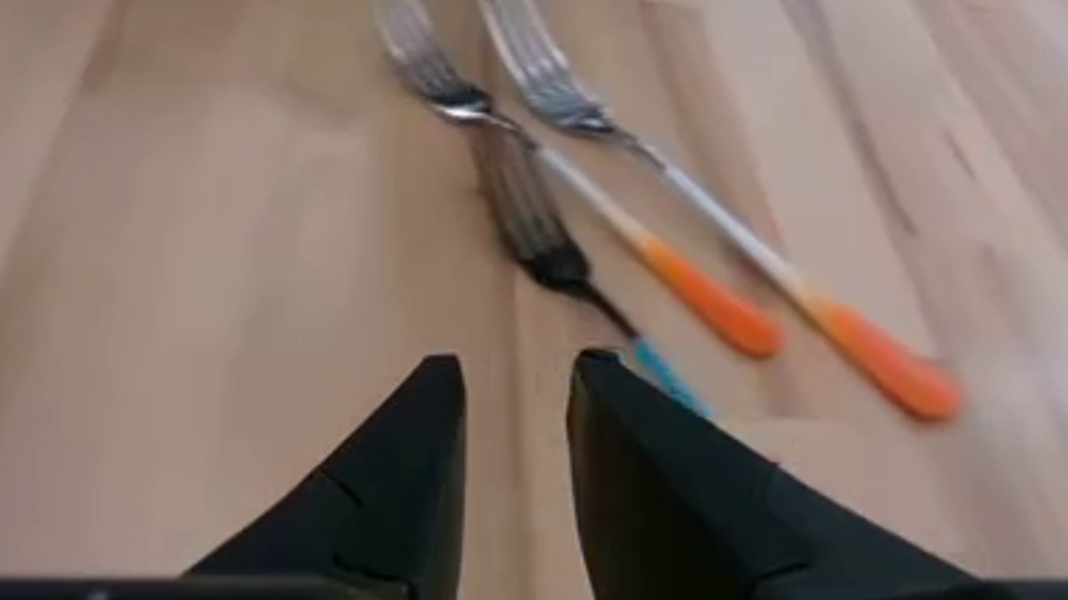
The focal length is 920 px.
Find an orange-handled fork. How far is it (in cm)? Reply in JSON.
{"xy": [905, 376], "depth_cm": 26.7}
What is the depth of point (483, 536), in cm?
21.5
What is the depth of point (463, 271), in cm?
26.8
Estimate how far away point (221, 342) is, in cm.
23.8
